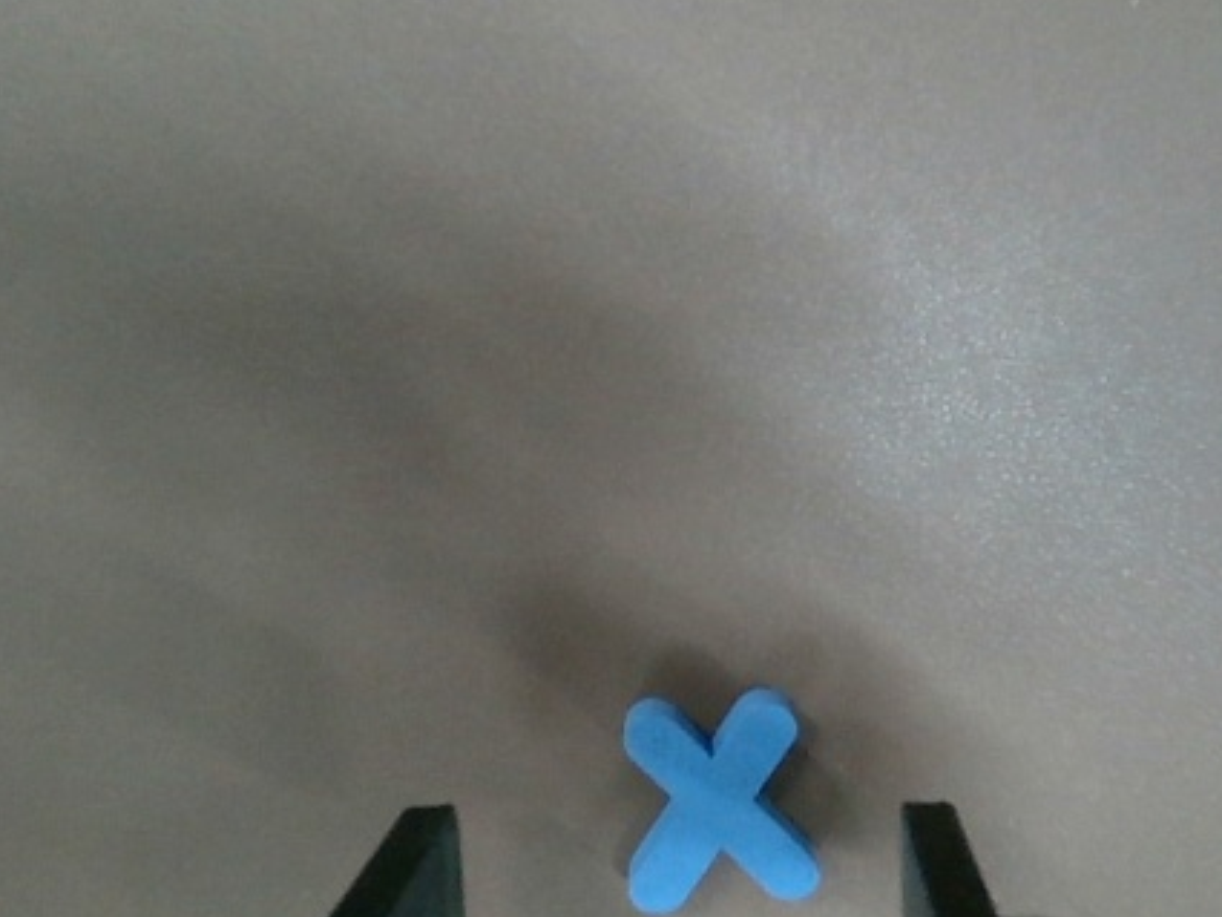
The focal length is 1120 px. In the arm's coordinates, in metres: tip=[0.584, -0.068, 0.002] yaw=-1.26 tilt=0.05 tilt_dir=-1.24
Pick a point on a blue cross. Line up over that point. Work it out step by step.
Blue cross: at (723, 803)
Going straight down, the gripper lands at: (680, 849)
Gap right in the image ≈ 0.007 m
Gap up in the image ≈ 0.007 m
Image right, in the arm's axes = (cos(yaw), sin(yaw)) = (cos(-1.26), sin(-1.26)) = (0.306, -0.952)
Image up, in the arm's axes = (-sin(yaw), cos(yaw)) = (0.952, 0.306)
Move = gap right × image right + gap up × image up = 0.007 × (0.306, -0.952) + 0.007 × (0.952, 0.306) = (0.009, -0.005) m
New position = tip + move = (0.584, -0.068) + (0.009, -0.005) = (0.593, -0.073) m
Length of the move = √(0.009² + (-0.005)²) = 0.010 m
Lined up before moving (within 0.02 m)? 0.010 < 0.02, so yes
